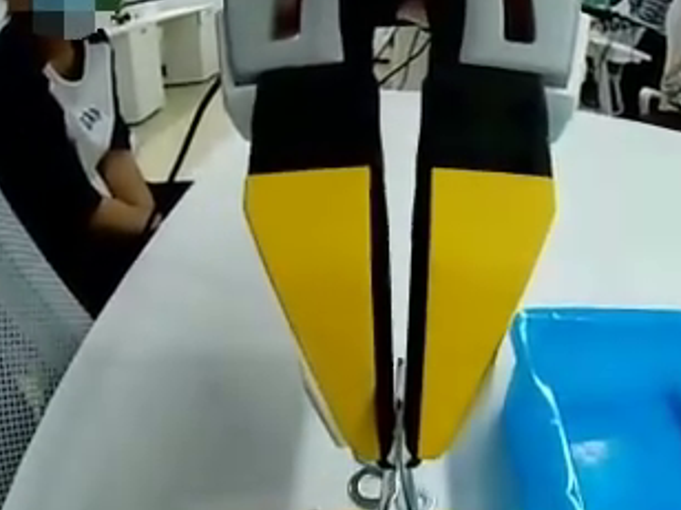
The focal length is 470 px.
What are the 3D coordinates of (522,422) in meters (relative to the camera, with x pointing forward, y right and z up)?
(0.159, 0.068, -0.063)

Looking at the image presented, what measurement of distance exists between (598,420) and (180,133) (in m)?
3.05

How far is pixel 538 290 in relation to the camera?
0.887 ft

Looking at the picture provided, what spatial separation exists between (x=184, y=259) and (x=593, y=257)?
0.29m

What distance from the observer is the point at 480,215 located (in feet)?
0.23

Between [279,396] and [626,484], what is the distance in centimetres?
16.3

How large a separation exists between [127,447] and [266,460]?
0.07 m

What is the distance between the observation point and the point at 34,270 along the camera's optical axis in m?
0.23

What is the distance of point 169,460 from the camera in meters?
0.18

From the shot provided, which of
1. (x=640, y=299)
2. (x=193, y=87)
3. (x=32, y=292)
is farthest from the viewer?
(x=193, y=87)

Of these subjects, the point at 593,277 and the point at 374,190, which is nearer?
the point at 374,190

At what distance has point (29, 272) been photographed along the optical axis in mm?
227

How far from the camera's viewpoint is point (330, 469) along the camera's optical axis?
0.18 m

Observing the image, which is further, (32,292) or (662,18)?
(662,18)

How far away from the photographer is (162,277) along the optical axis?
0.954 ft

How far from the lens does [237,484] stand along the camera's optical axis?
0.17m

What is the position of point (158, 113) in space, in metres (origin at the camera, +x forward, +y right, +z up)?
(3.296, -1.417, 1.099)
